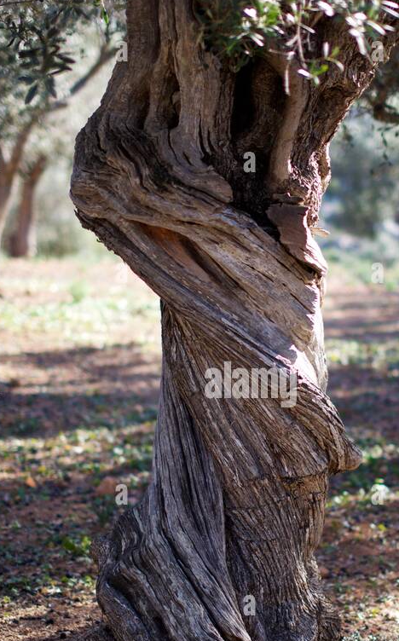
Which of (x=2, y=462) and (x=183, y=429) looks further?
(x=2, y=462)

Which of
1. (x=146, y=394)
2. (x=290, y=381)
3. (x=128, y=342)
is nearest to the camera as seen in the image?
(x=290, y=381)

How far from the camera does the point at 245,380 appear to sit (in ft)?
16.0

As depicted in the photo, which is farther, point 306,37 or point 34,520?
point 34,520

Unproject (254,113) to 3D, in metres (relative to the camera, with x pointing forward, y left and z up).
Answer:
(5.29, -0.29, 1.06)

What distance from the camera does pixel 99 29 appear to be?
31.3 ft

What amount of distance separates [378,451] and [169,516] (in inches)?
243

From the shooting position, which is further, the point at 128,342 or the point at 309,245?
the point at 128,342

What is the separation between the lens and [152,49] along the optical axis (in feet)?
16.8

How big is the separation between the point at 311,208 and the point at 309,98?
0.55 metres

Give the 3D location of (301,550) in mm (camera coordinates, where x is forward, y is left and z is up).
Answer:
(5167, -537, -1211)

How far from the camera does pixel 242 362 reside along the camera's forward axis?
485 centimetres

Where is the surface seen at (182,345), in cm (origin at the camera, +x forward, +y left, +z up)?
(516, 9, -13)

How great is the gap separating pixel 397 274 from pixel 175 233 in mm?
27991

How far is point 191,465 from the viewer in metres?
5.22

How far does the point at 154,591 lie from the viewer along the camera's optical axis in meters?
4.90

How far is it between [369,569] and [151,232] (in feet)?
12.7

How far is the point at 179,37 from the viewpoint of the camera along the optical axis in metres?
4.98

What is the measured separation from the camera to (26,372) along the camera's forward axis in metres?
14.3

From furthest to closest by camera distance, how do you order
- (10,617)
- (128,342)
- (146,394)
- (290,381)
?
(128,342)
(146,394)
(10,617)
(290,381)

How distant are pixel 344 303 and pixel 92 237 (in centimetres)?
1210

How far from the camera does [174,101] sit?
17.0 ft

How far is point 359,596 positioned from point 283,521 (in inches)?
90.5
